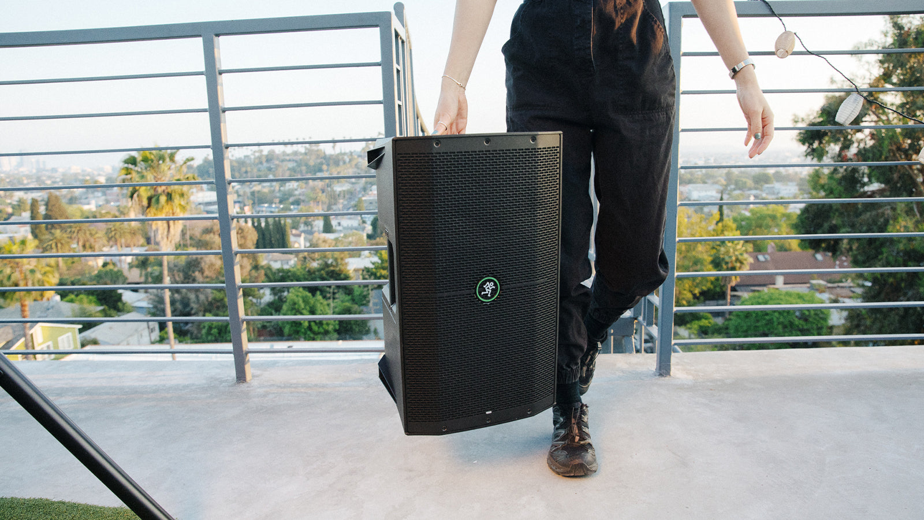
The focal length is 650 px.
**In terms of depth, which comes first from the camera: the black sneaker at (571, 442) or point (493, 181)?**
Between point (493, 181) and the black sneaker at (571, 442), the nearer to the camera turns out to be point (493, 181).

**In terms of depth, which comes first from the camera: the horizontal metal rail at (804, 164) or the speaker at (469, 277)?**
Between the speaker at (469, 277) and the horizontal metal rail at (804, 164), the nearer to the camera turns out to be the speaker.

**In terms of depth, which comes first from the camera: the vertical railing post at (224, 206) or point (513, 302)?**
Between point (513, 302) and the vertical railing post at (224, 206), the nearer to the camera turns out to be point (513, 302).

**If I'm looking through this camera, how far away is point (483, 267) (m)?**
The range from the camera to point (483, 267) is 1.262 m.

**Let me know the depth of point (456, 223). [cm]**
The camera sees point (456, 223) at a depth of 122.7 cm.

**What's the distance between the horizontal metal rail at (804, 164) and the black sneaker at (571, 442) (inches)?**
The distance from the horizontal metal rail at (804, 164) to the black sneaker at (571, 442) is 50.3 in.

